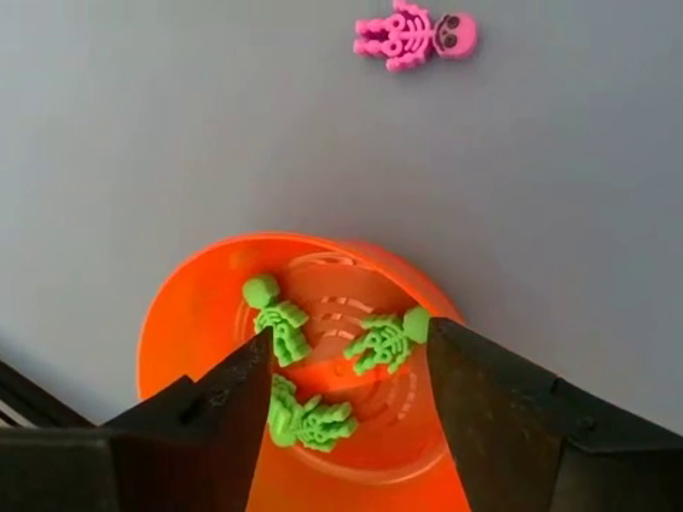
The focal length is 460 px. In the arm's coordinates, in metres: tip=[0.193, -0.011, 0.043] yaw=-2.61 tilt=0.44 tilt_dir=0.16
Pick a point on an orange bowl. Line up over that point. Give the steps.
Orange bowl: at (194, 307)
Going straight down, the gripper lands at: (391, 289)
Error right in the image ≈ -0.064 m
Error up in the image ≈ -0.008 m
Image right, in the arm's axes = (cos(yaw), sin(yaw)) = (cos(-2.61), sin(-2.61)) = (-0.862, -0.507)
Image up, in the arm's axes = (-sin(yaw), cos(yaw)) = (0.507, -0.862)
Move = error right * image right + error up * image up = -0.064 * (-0.862, -0.507) + (-0.008) * (0.507, -0.862) = (0.051, 0.039) m
New position = tip + move = (0.193, -0.011) + (0.051, 0.039) = (0.244, 0.028) m
Length of the move = sqrt(0.051^2 + 0.039^2) = 0.064 m
Lined up already (within 0.02 m)? 0.064 >= 0.02, so no
